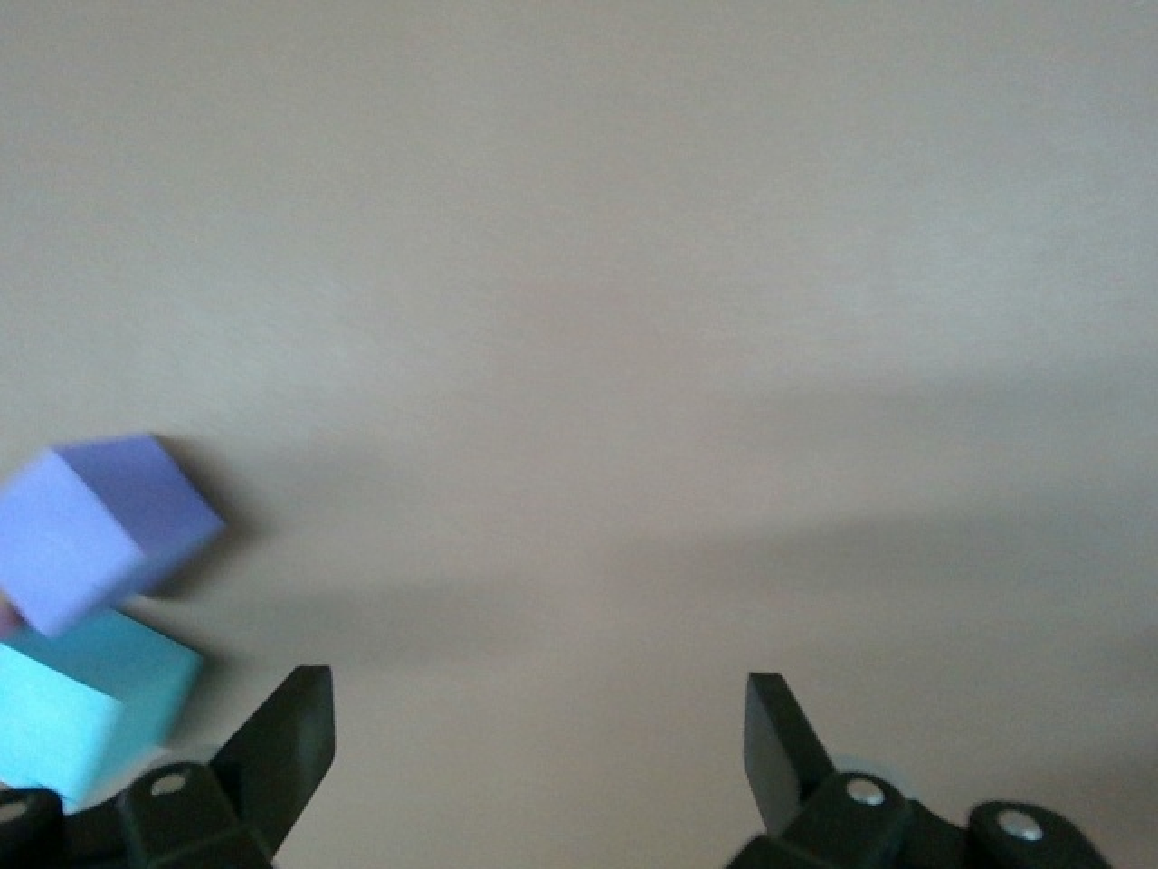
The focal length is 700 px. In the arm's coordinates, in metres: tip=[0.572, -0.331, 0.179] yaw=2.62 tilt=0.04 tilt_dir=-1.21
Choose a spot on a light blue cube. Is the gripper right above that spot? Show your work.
Light blue cube: at (94, 696)
Spot straight below the gripper: (576, 544)
Gap right in the picture ≈ -0.211 m
Gap up in the picture ≈ -0.053 m
Picture right, in the arm's axes = (cos(yaw), sin(yaw)) = (cos(2.62), sin(2.62)) = (-0.867, 0.498)
Picture up, in the arm's axes = (-sin(yaw), cos(yaw)) = (-0.498, -0.867)
Move = gap right * picture right + gap up * picture up = -0.211 * (-0.867, 0.498) + (-0.053) * (-0.498, -0.867) = (0.209, -0.059) m
Target = tip + move = (0.572, -0.331) + (0.209, -0.059) = (0.781, -0.390) m
Length of the move = sqrt(0.209^2 + (-0.059)^2) = 0.217 m
Lined up (within 0.02 m)? 0.217 >= 0.02, so no
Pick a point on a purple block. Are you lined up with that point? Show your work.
Purple block: at (102, 516)
Spot straight below the gripper: (576, 544)
Gap right in the picture ≈ -0.200 m
Gap up in the picture ≈ 0.026 m
Picture right, in the arm's axes = (cos(yaw), sin(yaw)) = (cos(2.62), sin(2.62)) = (-0.867, 0.498)
Picture up, in the arm's axes = (-sin(yaw), cos(yaw)) = (-0.498, -0.867)
Move = gap right * picture right + gap up * picture up = -0.200 * (-0.867, 0.498) + 0.026 * (-0.498, -0.867) = (0.160, -0.122) m
Target = tip + move = (0.572, -0.331) + (0.160, -0.122) = (0.732, -0.453) m
Length of the move = sqrt(0.160^2 + (-0.122)^2) = 0.201 m
Lined up (within 0.02 m)? 0.201 >= 0.02, so no
